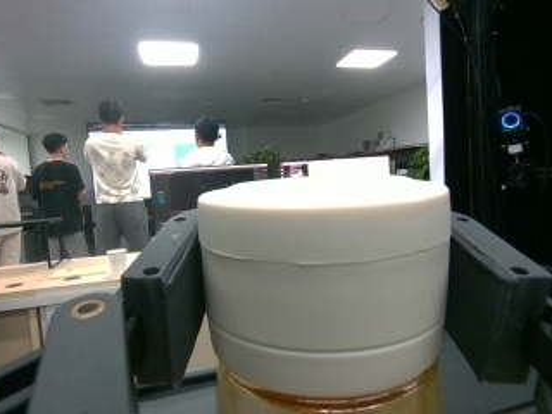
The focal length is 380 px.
> Need depth of point (x=211, y=171) from the camera. Roughly is fine.
1.8 m
> How far does the camera sit from point (x=45, y=49)? Roughly is fine.
3.8 m
> Which is nearest the camera out of the cap at (x=323, y=275) and point (x=539, y=171)?
the cap at (x=323, y=275)
> What depth does the camera see point (x=14, y=142) at? Roughly is fine.
5.6 m
> Which of these two is further from the camera: point (x=335, y=376), point (x=495, y=176)?
point (x=495, y=176)
> I want to know how far point (x=180, y=112) is from the camera. Roughly is fine.
5.5 m
